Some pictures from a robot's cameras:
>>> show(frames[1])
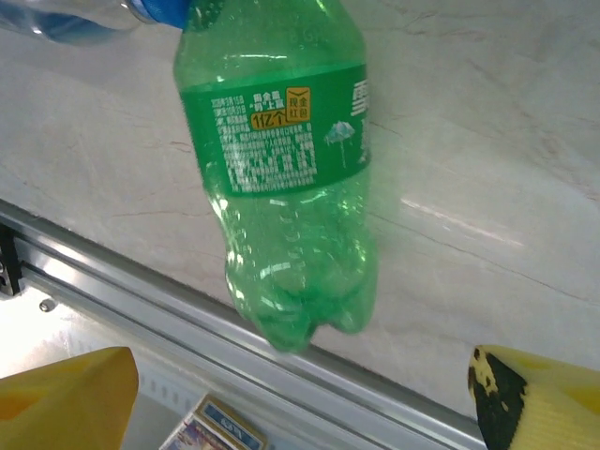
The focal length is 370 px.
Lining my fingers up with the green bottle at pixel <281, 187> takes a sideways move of 6 millimeters left.
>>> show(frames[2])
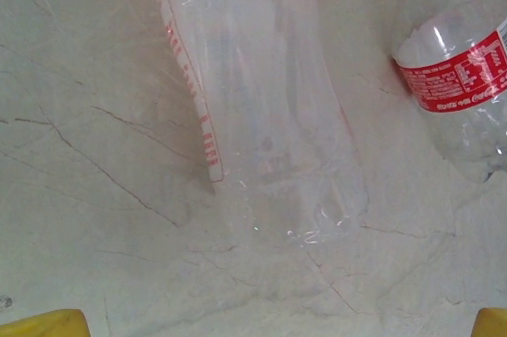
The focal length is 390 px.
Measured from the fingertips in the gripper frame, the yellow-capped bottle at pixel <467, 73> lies 94 millimeters right, 37 millimeters up and 129 millimeters forward.
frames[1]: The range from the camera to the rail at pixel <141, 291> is 255 millimeters.
